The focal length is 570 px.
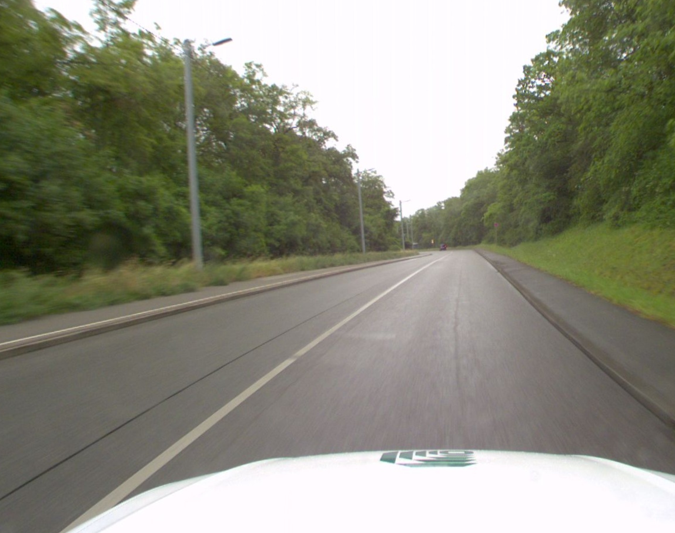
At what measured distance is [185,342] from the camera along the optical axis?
9.05 metres

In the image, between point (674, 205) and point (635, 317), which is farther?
point (674, 205)

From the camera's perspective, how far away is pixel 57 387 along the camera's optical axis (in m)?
6.53

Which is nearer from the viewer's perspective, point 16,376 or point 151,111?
point 16,376

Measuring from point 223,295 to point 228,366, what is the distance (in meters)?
9.08

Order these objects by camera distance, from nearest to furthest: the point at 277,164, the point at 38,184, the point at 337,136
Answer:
1. the point at 38,184
2. the point at 277,164
3. the point at 337,136

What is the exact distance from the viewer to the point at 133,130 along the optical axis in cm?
3145

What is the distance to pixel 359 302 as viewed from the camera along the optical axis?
540 inches

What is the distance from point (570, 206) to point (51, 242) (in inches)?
1448

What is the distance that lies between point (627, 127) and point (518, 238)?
132 ft

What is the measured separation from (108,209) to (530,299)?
15.2 meters

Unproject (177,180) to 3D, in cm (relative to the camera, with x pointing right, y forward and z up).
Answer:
(-815, 3133, 452)

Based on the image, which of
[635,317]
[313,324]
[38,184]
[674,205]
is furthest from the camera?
[674,205]

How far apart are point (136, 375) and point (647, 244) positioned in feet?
55.8

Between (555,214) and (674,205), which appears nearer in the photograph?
(674,205)

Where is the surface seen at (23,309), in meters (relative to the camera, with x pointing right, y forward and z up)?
(-5.85, 11.95, -0.77)

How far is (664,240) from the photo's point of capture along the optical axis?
55.3ft

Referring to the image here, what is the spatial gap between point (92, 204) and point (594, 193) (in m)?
27.2

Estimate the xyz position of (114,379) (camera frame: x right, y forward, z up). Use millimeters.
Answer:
(-2383, 6798, -1211)

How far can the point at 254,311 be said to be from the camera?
42.4 ft

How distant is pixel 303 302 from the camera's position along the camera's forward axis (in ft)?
46.2

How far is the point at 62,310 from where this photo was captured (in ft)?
43.3

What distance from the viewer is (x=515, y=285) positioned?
1597 centimetres
